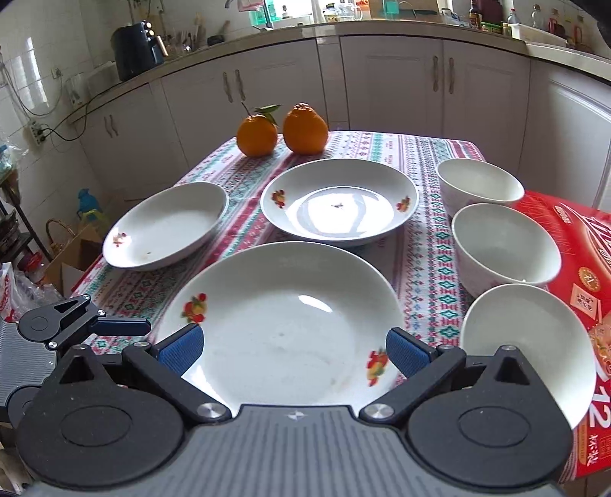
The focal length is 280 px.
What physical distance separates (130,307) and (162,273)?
56mm

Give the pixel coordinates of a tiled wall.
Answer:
(23, 77)

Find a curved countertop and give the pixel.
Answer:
(420, 30)

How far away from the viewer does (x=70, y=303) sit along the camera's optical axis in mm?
195

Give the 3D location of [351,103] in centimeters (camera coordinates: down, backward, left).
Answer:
(-61.3, -95.7, -21.1)

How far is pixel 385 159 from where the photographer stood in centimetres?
43.8

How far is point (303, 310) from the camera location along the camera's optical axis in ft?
0.758

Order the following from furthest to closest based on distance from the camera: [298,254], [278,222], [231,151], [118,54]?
[118,54]
[231,151]
[278,222]
[298,254]

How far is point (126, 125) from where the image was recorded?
1.221m

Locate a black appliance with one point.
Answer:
(136, 50)

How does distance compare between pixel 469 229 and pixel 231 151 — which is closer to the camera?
pixel 469 229

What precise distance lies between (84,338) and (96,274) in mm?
182

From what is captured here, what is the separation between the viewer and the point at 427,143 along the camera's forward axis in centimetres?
47.7

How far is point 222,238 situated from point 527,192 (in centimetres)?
46.8

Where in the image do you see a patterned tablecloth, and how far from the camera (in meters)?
[427, 237], 0.282 meters

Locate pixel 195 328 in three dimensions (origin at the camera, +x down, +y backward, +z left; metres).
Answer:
(0.030, -0.122, 0.046)

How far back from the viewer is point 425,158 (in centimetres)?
42.9

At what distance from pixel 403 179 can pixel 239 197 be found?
22.9cm

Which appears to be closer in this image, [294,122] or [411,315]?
[411,315]

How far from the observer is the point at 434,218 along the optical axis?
30.4 cm

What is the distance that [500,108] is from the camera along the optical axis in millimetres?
758
